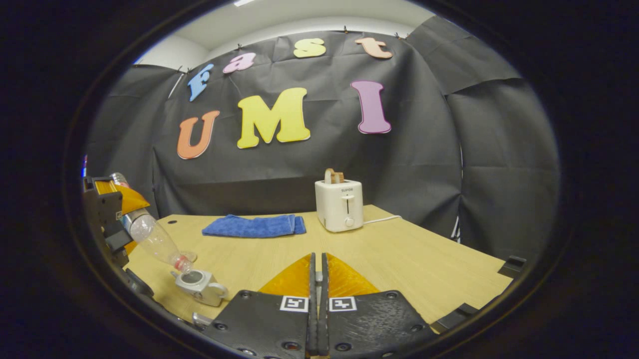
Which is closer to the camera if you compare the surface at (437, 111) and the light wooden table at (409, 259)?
the light wooden table at (409, 259)
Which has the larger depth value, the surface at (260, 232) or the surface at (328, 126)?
the surface at (328, 126)
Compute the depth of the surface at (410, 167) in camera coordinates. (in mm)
roughly 670 millimetres
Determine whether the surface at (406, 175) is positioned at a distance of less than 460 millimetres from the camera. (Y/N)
N
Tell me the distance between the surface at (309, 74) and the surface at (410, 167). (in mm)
roughly 741 millimetres
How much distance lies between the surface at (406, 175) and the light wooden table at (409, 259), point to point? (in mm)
roughly 525 millimetres
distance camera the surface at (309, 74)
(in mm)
roughly 638 millimetres
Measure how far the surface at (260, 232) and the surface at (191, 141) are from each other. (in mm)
roughly 775 millimetres
